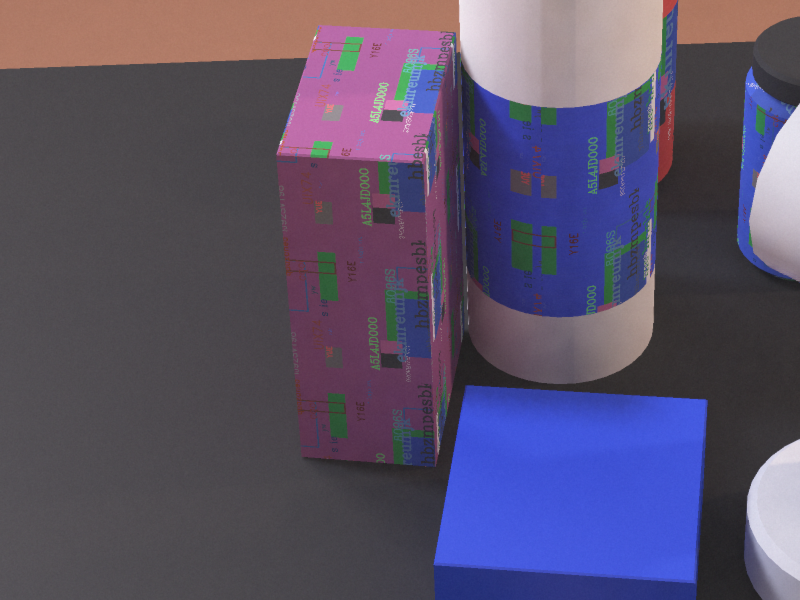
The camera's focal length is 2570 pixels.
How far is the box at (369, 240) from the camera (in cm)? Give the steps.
Physical size ≈ 19.4 cm
Edge pixels: (364, 27), (376, 462)
Apparent size = √((376 − 364)² + (462 − 27)²) = 435 px
Distance from the camera = focal length × physical size ÷ apparent size = 2570 × 19.4 ÷ 435 = 114.6 cm
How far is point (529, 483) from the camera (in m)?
1.058
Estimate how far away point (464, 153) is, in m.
1.152
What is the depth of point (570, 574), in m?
1.018
